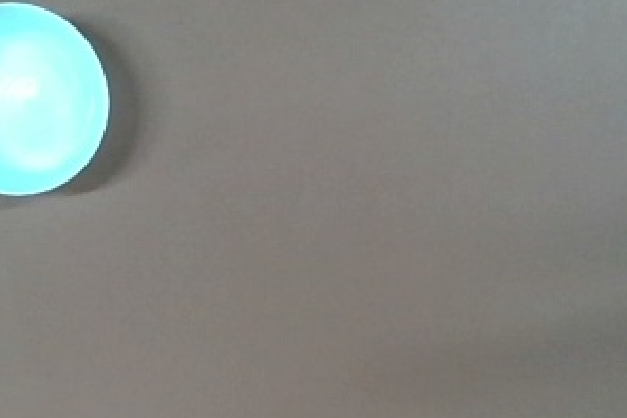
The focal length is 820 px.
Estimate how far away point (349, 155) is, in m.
0.56
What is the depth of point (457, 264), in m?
0.57
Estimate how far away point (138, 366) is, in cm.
59.2
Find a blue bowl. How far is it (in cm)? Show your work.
Location: (13, 96)
Opposite edges: (14, 5), (14, 195)
Size in pixels = 195 - 5 = 190 px
True size ~ 12.2 cm
Depth = focal length * true size / size in pixels = 820 * 12.2 / 190 = 52.7 cm
